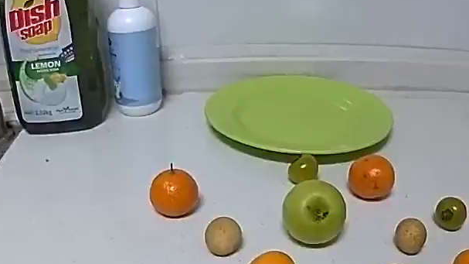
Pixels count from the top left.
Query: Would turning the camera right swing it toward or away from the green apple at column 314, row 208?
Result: toward
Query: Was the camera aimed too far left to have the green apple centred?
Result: yes
